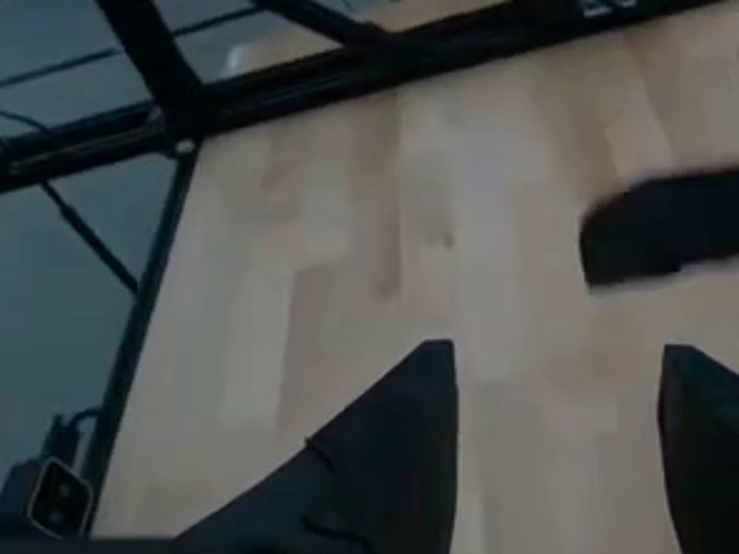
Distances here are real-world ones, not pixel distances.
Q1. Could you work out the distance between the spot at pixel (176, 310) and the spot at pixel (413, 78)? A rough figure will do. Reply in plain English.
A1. Measured in 3D, the distance from the spot at pixel (176, 310) to the spot at pixel (413, 78) is 32 centimetres.

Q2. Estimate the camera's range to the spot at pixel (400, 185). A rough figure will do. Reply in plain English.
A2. The camera sees the spot at pixel (400, 185) at a depth of 67 centimetres.

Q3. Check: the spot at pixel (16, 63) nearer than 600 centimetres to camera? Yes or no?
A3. yes

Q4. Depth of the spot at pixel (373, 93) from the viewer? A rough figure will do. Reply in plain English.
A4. The range from the camera to the spot at pixel (373, 93) is 79 centimetres.

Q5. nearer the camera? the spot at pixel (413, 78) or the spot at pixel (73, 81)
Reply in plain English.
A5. In this photo, of the spot at pixel (413, 78) and the spot at pixel (73, 81), the one closer to the camera is the spot at pixel (413, 78).

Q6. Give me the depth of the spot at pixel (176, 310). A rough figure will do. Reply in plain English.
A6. In this image, the depth of the spot at pixel (176, 310) is roughly 64 centimetres.

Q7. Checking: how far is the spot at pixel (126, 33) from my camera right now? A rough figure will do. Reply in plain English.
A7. The depth of the spot at pixel (126, 33) is 76 centimetres.

